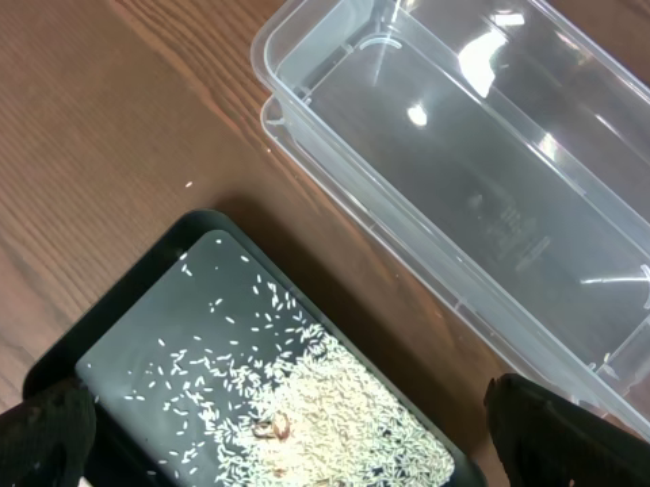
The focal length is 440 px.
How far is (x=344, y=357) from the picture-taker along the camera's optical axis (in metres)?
0.319

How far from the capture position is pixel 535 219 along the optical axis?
337 mm

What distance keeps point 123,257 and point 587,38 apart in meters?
0.389

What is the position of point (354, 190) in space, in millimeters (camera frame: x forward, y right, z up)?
(320, 20, 38)

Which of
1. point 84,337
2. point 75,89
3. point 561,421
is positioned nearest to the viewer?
point 561,421

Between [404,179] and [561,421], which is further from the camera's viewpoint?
[404,179]

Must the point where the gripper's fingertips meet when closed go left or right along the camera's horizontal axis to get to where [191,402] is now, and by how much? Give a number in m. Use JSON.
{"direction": "left", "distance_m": 0.087}

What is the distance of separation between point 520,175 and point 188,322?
26.9 centimetres

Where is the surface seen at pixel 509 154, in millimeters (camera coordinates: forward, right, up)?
(341, 137, 66)

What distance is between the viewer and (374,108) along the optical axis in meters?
0.339

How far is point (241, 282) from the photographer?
320 millimetres

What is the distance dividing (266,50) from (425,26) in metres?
0.173

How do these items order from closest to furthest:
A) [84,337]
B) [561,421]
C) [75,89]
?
[561,421] < [84,337] < [75,89]

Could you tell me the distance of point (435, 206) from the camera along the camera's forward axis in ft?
1.099

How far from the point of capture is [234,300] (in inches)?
12.55

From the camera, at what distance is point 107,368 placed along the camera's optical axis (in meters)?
0.310

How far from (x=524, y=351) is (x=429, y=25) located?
9.99 inches

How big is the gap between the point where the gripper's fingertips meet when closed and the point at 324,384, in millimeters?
232

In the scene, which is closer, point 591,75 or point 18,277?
point 18,277

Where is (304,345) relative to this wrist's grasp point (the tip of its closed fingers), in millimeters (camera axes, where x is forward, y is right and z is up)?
(223, -6, -40)

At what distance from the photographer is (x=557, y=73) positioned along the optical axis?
13.67 inches

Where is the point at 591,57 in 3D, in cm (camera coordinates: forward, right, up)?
(34.9, 20.0, 14.1)

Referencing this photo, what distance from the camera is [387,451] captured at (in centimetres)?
31.7

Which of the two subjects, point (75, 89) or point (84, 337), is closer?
point (84, 337)

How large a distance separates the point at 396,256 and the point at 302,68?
0.150m

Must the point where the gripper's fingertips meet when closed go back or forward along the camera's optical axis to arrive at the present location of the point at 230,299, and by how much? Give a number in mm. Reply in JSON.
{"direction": "forward", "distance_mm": 224}

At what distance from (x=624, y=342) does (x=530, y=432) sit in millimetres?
305
